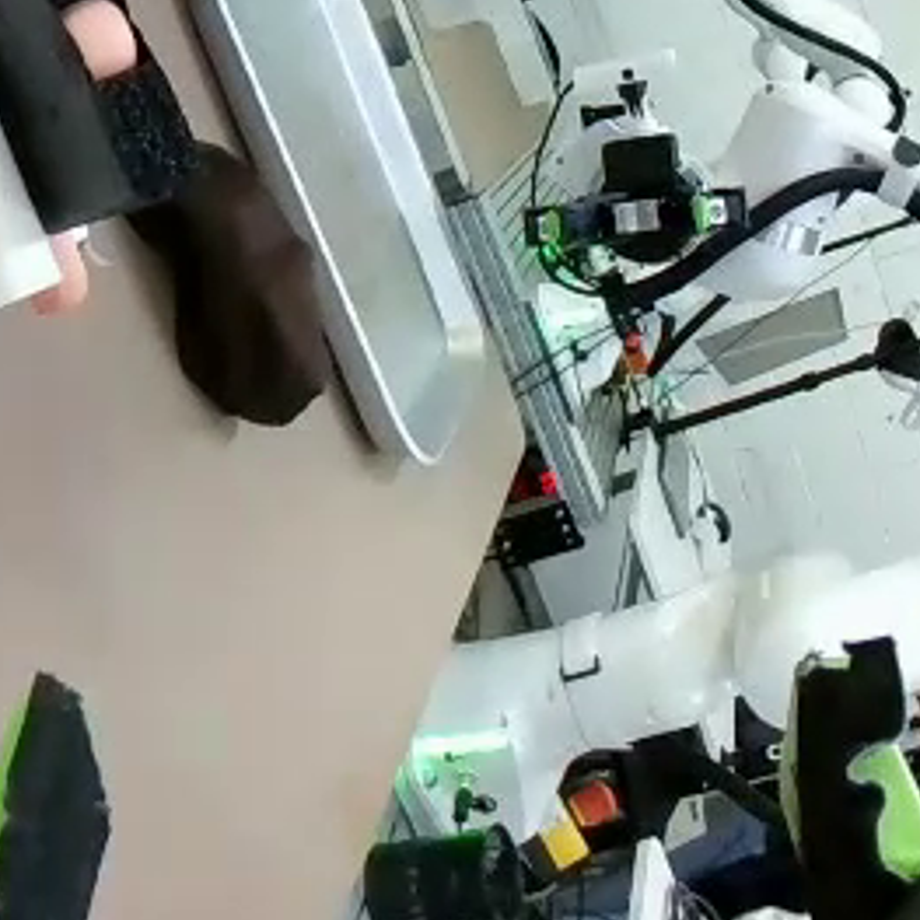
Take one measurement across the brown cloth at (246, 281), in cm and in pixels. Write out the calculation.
Actual size ~ 7.0 cm
Endpoints: (175, 307), (314, 258)
Apparent size = sqrt((314 - 175)**2 + (307 - 258)**2) = 147 px
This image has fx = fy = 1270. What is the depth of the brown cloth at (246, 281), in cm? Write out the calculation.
Depth = focal length * actual size / apparent size = 1270 * 7.0 / 147 = 60.5 cm
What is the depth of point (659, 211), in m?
0.943
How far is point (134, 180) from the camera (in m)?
0.296
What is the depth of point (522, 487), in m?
2.297
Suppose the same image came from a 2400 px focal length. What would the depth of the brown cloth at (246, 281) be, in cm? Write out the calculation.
Depth = focal length * actual size / apparent size = 2400 * 7.0 / 147 = 114.3 cm
